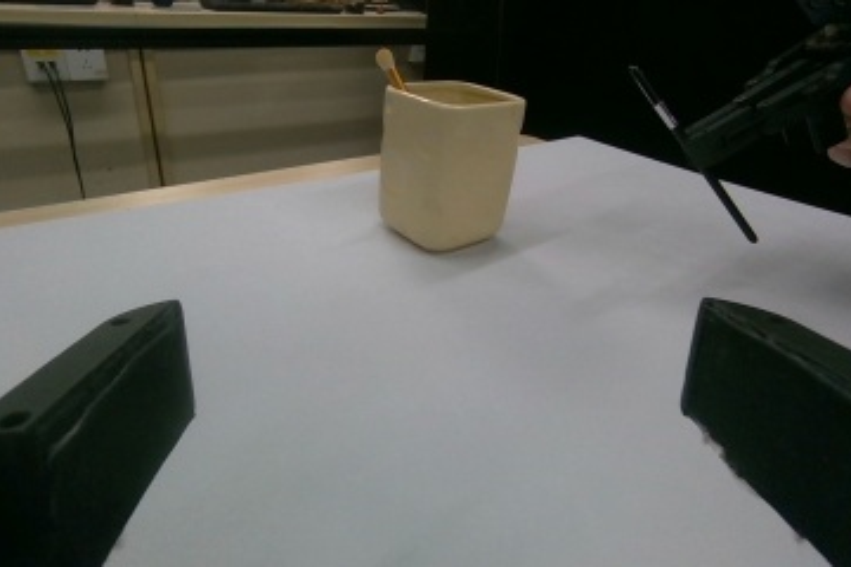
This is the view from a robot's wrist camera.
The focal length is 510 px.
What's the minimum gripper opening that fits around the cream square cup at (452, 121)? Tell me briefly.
Side to side, the width of the cream square cup at (452, 121) is about 3.8 inches.
